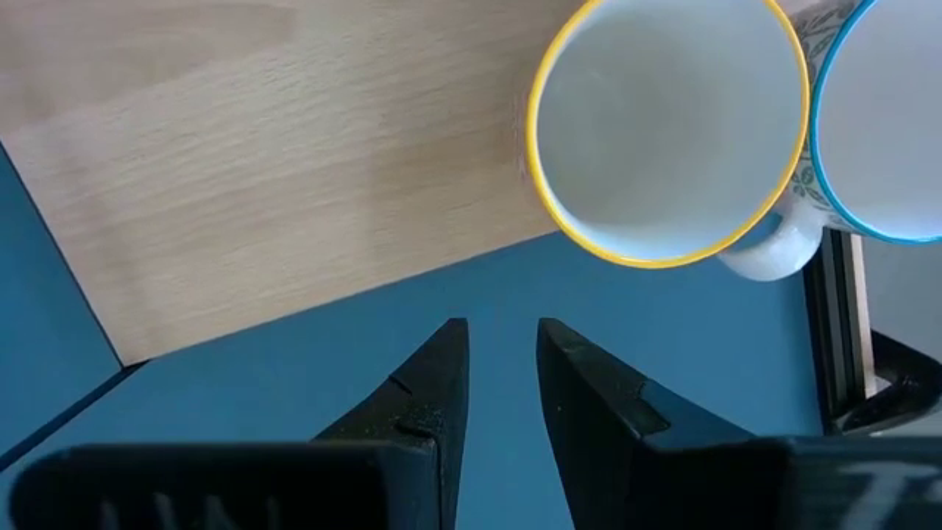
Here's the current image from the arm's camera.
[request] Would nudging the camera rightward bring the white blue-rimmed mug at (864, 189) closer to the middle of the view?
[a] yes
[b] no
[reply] [a] yes
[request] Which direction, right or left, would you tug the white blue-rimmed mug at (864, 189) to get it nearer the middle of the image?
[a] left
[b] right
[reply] [a] left
